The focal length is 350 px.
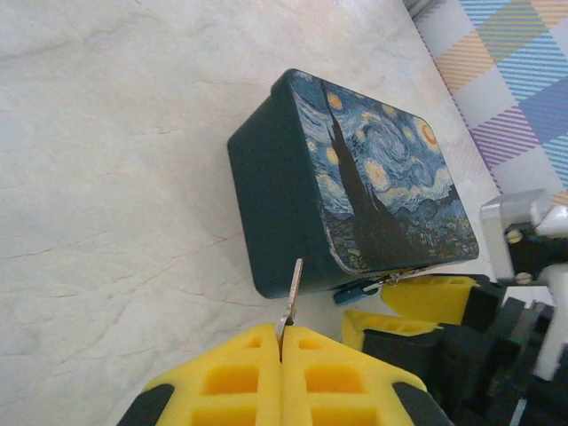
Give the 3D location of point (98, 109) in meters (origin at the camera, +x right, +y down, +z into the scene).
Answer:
(-0.107, -0.062, 0.205)

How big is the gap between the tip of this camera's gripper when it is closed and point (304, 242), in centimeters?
9.8

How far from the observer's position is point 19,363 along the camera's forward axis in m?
0.14

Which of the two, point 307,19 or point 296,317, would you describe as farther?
point 307,19

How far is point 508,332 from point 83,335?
20.2cm

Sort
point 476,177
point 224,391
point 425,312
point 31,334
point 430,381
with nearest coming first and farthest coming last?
1. point 224,391
2. point 31,334
3. point 430,381
4. point 425,312
5. point 476,177

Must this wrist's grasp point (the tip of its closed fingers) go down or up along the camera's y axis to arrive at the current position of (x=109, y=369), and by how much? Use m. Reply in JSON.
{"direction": "down", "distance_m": 0.036}

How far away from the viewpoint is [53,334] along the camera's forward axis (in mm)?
151

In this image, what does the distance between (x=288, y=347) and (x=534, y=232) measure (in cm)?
12.9

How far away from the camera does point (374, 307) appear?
28.6 cm

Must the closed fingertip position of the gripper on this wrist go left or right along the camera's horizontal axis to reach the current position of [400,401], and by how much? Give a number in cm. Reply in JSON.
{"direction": "right", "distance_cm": 2.0}

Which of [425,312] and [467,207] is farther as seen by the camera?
[467,207]

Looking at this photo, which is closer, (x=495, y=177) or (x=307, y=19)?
(x=307, y=19)

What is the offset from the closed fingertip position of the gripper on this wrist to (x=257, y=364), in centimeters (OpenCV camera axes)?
(-0.5, -0.5, -2.2)

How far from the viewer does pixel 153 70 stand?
0.24 m

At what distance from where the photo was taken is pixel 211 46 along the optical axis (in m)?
0.29

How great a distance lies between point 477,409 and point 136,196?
0.20m

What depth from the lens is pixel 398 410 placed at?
0.182 feet

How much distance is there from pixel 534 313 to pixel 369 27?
48.7 centimetres

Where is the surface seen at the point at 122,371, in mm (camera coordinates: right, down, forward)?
(-73, 73, 161)

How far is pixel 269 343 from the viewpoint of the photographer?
0.260 ft

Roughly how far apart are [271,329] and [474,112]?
29.90 inches

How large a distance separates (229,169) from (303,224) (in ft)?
0.29

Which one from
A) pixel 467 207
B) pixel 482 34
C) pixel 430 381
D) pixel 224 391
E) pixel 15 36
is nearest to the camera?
pixel 224 391

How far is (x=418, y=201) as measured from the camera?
24.3 cm

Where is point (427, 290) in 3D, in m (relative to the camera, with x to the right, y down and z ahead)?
(0.101, 0.052, 0.237)

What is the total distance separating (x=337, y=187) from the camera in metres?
0.19
